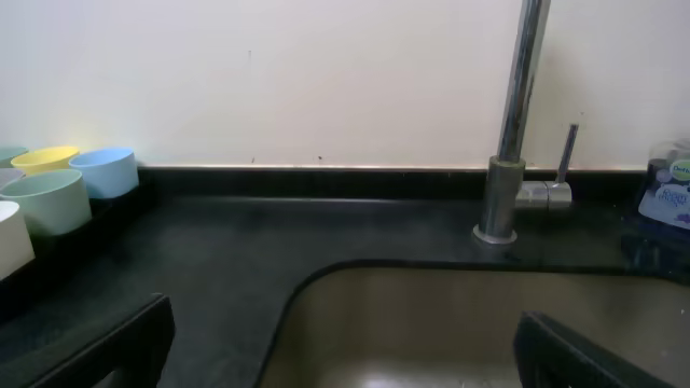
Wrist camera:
70 cm forward along the gripper axis — would that still leave it short of the faucet at pixel (518, 119)? Answer yes or no. -> No
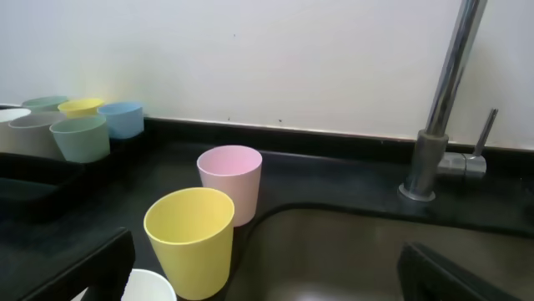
40 cm forward along the gripper axis — would that still leave it short of the faucet at pixel (447, 99)? Answer yes or no. -> No
